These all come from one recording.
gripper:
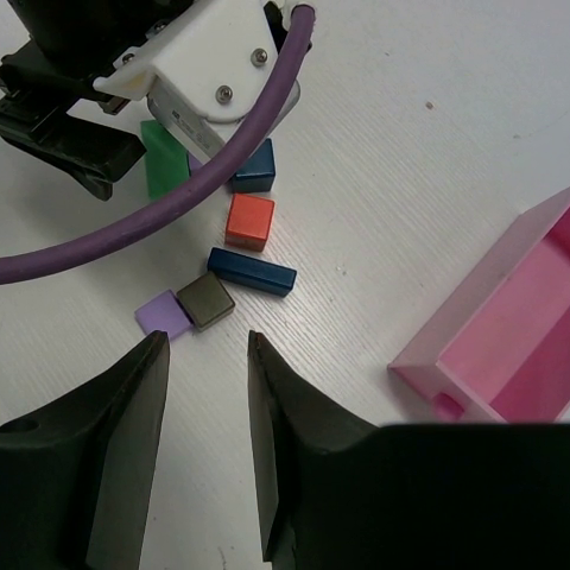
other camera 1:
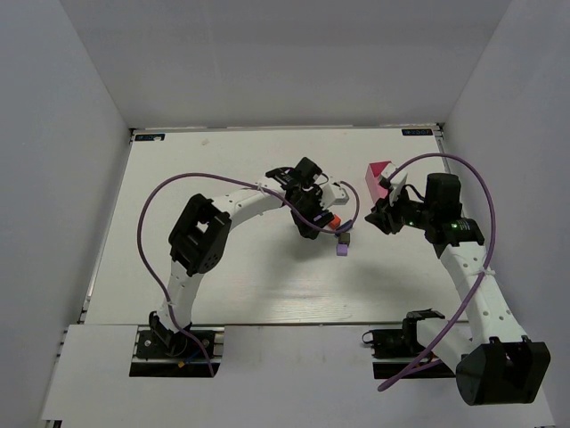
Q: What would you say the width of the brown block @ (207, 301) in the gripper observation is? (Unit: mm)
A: It's about 30mm across.
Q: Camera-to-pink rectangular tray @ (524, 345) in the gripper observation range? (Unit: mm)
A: The depth is 338mm.
